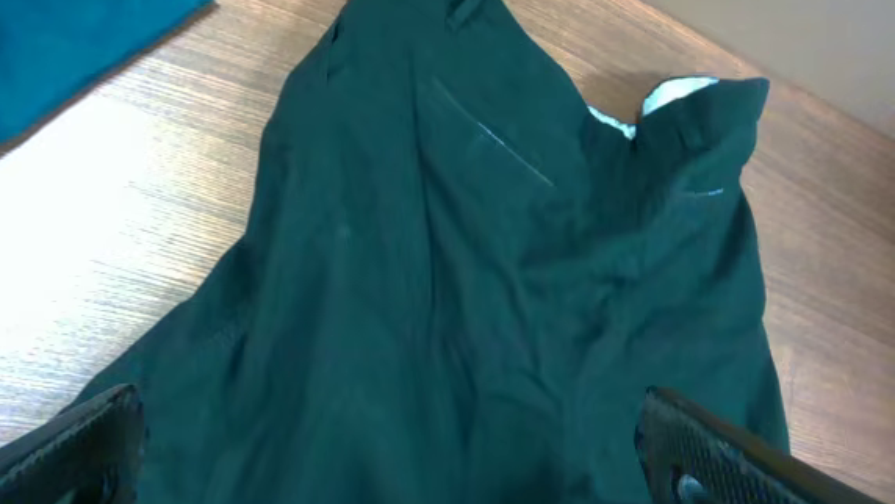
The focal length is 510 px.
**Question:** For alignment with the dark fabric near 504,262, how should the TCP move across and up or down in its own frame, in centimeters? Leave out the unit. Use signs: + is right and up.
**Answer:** [8.1, -11.5]

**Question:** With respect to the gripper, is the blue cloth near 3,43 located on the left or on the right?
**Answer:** left

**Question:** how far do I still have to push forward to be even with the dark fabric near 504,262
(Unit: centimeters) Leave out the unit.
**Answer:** 25.9

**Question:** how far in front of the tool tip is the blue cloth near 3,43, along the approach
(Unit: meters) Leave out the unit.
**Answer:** 0.238

